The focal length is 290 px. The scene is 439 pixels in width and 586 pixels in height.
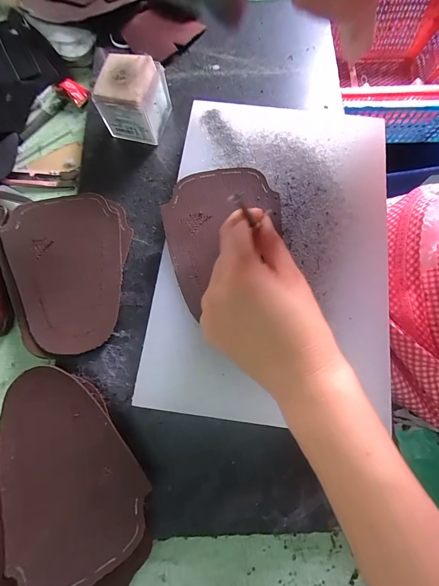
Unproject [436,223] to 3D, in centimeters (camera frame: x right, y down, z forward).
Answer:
(24.1, -7.8, 31.0)

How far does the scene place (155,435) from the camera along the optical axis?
0.255 m

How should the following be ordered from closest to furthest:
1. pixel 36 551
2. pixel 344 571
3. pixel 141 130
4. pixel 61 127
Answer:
pixel 36 551 < pixel 344 571 < pixel 141 130 < pixel 61 127

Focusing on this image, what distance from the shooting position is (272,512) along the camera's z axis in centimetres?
23.8

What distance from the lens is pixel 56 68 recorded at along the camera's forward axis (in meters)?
0.373

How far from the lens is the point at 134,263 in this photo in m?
0.292

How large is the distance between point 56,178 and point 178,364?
268 mm

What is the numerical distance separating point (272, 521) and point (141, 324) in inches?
7.58

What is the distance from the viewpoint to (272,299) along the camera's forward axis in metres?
0.165

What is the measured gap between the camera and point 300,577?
246mm

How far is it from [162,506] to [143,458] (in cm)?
3.8

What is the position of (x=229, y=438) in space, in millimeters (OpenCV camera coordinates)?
(10, 121, 252)

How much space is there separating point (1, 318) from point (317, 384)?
297mm

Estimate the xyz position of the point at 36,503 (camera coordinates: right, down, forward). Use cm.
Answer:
(-13.3, 15.3, 22.8)

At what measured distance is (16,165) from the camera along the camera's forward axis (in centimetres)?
35.0

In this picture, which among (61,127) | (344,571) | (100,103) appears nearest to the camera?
(344,571)

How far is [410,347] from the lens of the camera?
0.306 meters

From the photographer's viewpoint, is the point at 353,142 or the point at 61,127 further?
the point at 61,127

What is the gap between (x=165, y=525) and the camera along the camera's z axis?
0.784 ft

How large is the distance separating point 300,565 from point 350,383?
0.191 m

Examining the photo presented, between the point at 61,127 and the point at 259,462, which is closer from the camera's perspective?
the point at 259,462

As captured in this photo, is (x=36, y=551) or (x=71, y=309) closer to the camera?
(x=36, y=551)

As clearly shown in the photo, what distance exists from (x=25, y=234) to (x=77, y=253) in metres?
0.051
